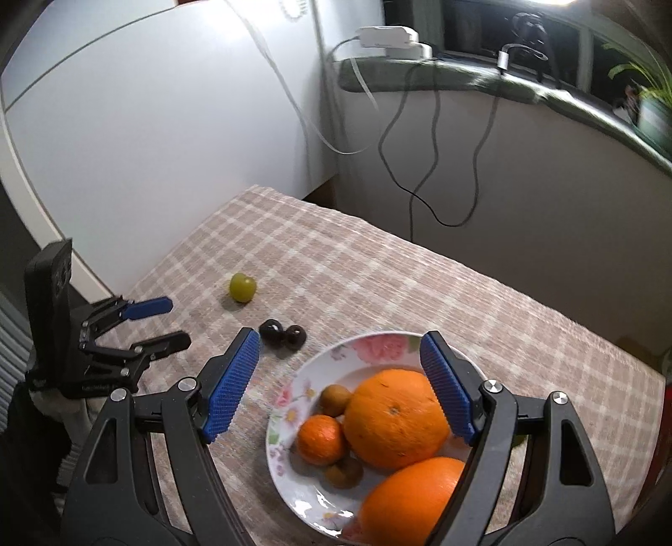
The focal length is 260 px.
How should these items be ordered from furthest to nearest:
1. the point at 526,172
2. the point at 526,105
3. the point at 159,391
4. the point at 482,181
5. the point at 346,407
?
the point at 482,181
the point at 526,172
the point at 526,105
the point at 159,391
the point at 346,407

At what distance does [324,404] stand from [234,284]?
170 millimetres

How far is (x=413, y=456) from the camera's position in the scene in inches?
4.75

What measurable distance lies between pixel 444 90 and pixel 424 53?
112 mm

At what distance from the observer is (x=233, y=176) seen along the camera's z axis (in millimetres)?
449

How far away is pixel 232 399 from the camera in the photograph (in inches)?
3.05

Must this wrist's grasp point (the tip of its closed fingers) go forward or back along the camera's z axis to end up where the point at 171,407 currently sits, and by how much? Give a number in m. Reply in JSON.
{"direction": "back", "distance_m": 0.071}

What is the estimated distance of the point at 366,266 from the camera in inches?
11.75

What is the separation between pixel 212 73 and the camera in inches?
12.10

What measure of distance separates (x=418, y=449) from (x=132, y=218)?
0.467 meters

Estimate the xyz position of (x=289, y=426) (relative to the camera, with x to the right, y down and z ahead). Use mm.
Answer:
(-37, 124, 168)

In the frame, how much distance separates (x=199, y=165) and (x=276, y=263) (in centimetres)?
24.8

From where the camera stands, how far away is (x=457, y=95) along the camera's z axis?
348 mm

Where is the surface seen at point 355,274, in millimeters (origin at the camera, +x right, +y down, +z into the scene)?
(20, 10, 292)

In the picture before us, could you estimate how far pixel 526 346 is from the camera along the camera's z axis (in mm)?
201

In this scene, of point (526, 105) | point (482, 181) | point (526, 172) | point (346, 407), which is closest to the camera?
point (346, 407)

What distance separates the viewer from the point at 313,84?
48.4 centimetres

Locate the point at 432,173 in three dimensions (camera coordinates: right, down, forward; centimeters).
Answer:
(19.9, -19.4, 49.3)

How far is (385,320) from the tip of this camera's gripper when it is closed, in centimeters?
13.0

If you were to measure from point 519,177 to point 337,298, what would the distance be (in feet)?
1.338

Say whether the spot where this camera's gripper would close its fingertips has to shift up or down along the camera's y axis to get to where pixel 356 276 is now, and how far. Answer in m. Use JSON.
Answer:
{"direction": "up", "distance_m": 0.025}

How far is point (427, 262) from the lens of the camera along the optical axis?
11.46 inches

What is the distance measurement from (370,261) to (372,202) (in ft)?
1.338

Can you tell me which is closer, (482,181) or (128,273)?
(128,273)

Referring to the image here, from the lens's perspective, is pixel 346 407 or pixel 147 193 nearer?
pixel 346 407

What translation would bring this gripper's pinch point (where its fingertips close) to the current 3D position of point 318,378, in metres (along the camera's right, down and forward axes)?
(-0.017, 0.054, 0.064)

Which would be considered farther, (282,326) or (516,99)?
(516,99)
